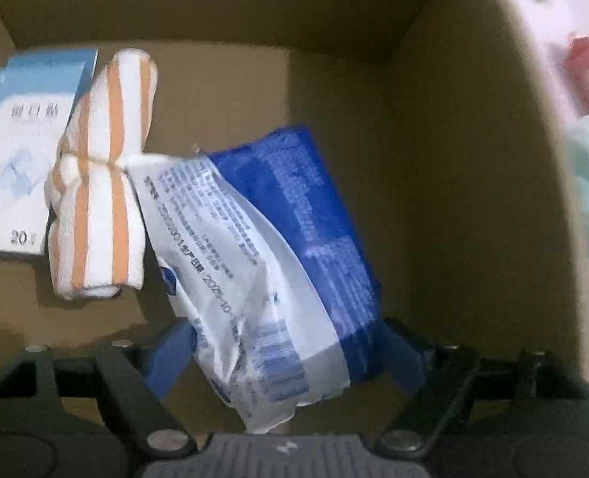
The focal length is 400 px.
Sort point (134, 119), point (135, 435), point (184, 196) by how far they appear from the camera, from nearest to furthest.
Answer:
point (135, 435) < point (184, 196) < point (134, 119)

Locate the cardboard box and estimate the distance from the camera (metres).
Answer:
(442, 136), 0.189 metres

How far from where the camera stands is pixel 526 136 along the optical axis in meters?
0.13

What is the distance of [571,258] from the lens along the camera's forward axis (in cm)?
10.8

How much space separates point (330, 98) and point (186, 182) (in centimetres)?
12.9

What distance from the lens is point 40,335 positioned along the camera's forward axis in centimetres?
17.7

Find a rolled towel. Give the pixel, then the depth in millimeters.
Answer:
[101, 178], 150 millimeters

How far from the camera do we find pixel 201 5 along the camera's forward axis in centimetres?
20.0

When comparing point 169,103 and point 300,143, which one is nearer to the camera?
point 300,143

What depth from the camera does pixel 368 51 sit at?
237mm

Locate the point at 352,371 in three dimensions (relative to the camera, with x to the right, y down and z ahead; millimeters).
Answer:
(20, 46, 133)

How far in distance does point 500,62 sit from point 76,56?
0.739 ft

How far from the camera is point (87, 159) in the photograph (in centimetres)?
15.4

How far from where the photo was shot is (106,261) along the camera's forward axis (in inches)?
5.64

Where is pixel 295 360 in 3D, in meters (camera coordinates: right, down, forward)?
(0.001, 0.042, 0.133)

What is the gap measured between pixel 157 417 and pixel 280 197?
0.315 feet

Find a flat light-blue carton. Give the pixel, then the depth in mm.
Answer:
(11, 152), 165 mm

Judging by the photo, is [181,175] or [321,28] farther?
[321,28]

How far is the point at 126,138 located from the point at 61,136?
0.05 m

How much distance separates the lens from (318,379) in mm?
133
